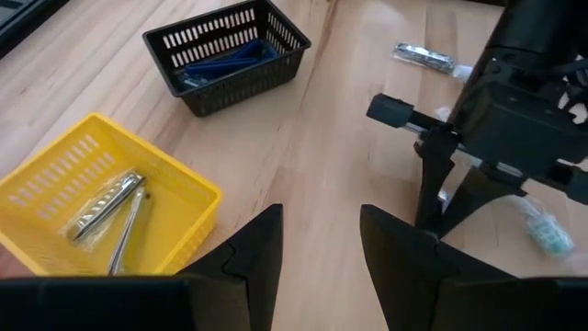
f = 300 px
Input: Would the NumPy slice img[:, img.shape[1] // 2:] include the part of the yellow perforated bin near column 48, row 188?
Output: no
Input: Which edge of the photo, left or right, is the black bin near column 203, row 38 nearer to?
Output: left
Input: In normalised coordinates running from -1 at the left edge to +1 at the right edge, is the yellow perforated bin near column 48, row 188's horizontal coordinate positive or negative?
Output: negative
